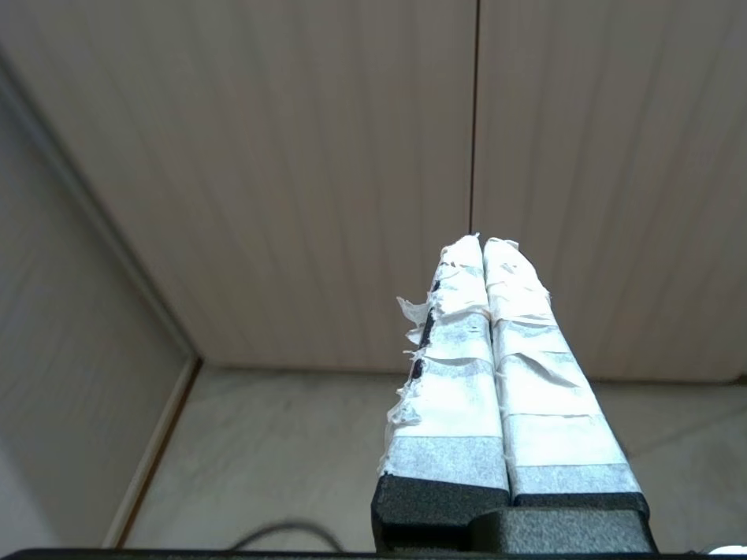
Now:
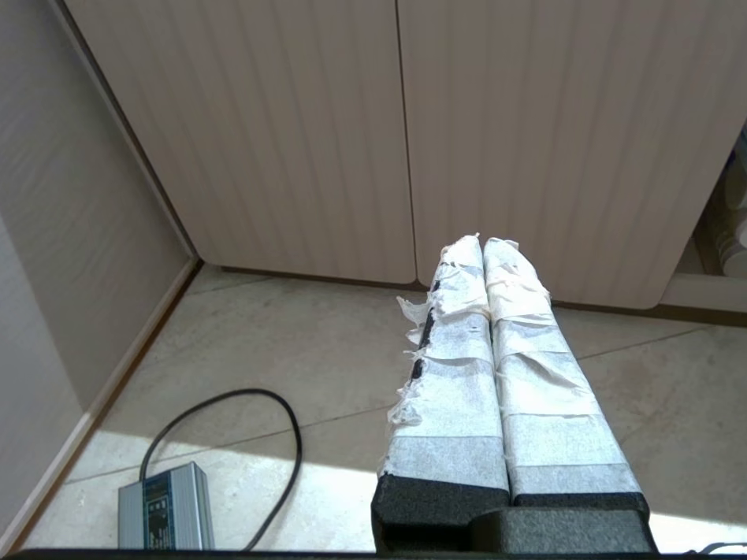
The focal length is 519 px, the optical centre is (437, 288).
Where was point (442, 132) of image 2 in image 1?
[516, 221]
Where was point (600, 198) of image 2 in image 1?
[694, 280]
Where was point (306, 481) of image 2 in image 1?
out of view
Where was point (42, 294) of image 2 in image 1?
[20, 460]
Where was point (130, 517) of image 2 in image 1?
out of view
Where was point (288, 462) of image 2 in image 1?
out of view
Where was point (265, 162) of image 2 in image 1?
[291, 260]
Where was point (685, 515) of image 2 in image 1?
out of view
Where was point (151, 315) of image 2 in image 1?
[151, 437]
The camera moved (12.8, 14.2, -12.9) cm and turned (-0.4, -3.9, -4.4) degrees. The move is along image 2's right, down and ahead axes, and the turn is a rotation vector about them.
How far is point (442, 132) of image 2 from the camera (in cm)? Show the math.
Match in image 1: (516, 221)
Lens distortion: small
Without the rotation = (516, 221) rotated by (0.4, 3.9, 4.4) degrees = (558, 224)
Disparity in x = 558 - 442 = 116 px
Pixels from centre = 558 - 437 = 121 px
Depth = (focal length * move right - pixels from centre * move ahead) / disparity = (519 * 12.8 - 121 * (-12.9)) / 116 = (6643.2 - (-1560.9)) / 116 = 8204.1 / 116 = 70.7 cm
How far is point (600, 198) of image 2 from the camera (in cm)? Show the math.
Match in image 1: (694, 280)
Lens distortion: small
Without the rotation = (694, 280) rotated by (0.4, 3.9, 4.4) degrees = (740, 298)
Disparity in x = 740 - 600 = 140 px
Pixels from centre = 740 - 437 = 303 px
Depth = (focal length * move right - pixels from centre * move ahead) / disparity = (519 * 12.8 - 303 * (-12.9)) / 140 = (6643.2 - (-3908.7)) / 140 = 10551.9 / 140 = 75.4 cm
